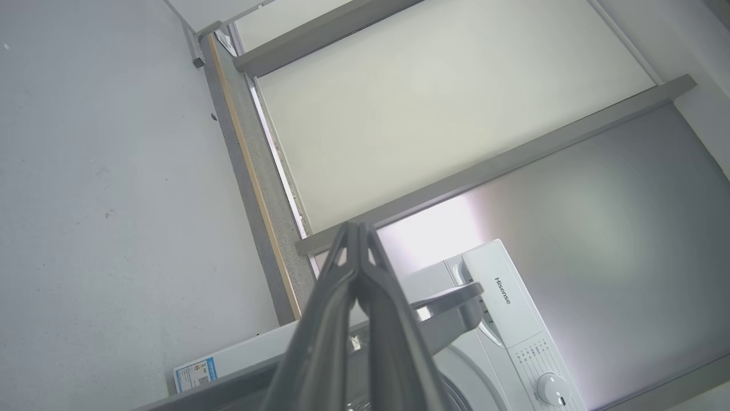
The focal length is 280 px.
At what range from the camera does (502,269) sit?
536mm
